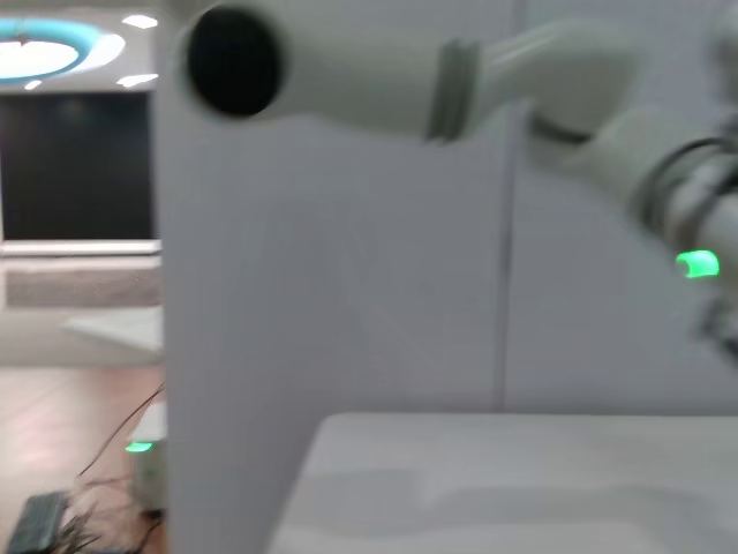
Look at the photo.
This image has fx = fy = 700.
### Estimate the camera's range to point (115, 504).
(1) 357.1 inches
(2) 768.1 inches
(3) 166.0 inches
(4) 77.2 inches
(4)

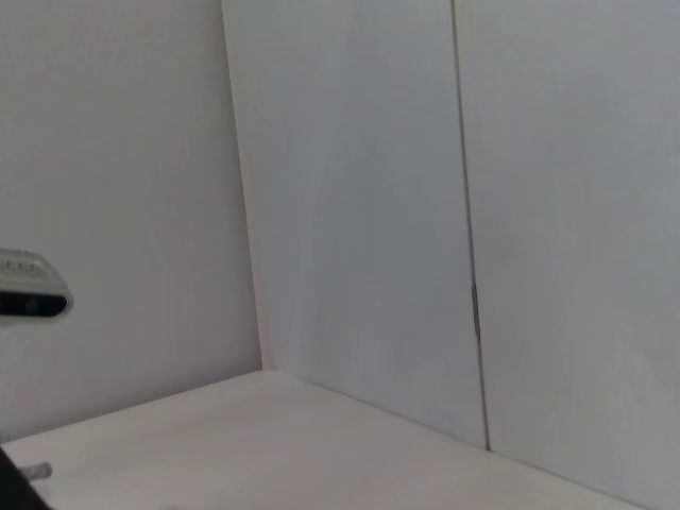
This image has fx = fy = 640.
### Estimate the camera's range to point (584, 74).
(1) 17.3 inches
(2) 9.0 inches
(1)

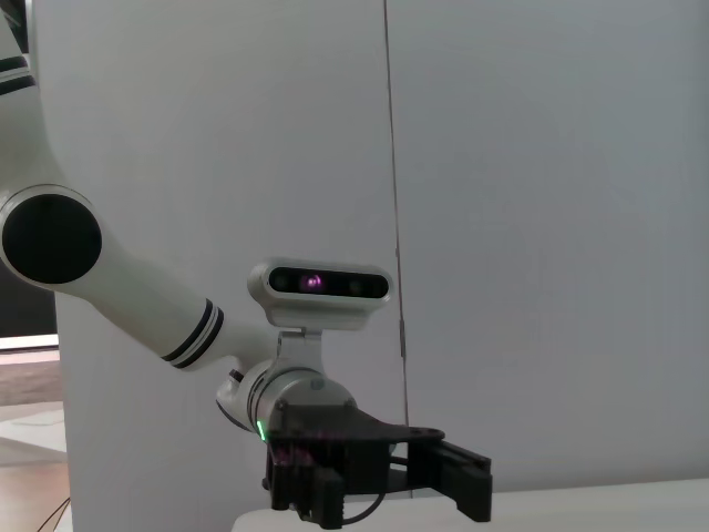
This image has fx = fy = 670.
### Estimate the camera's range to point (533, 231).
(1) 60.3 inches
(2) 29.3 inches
(2)

